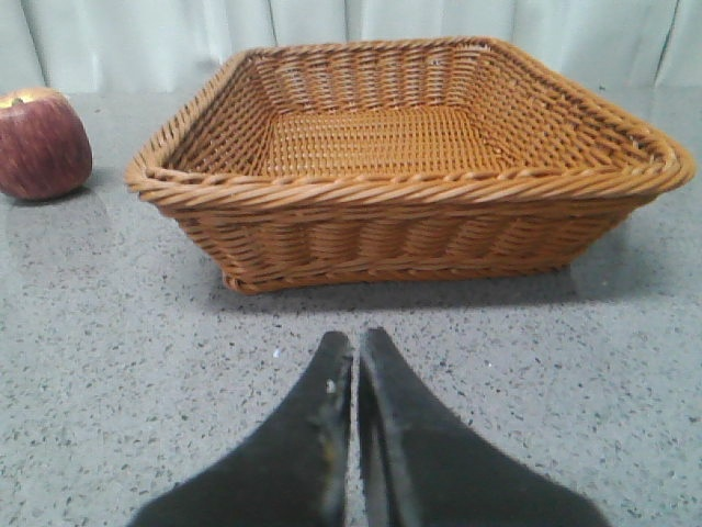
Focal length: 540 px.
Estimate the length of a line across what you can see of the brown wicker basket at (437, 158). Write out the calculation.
Real size ≈ 23.5 cm
Edge pixels: (126, 179), (674, 142)
Apparent size = √((674 - 126)² + (179 - 142)²) = 549 px
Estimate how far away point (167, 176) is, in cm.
21.3
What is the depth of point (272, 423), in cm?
7.5
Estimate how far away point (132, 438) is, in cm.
18.8
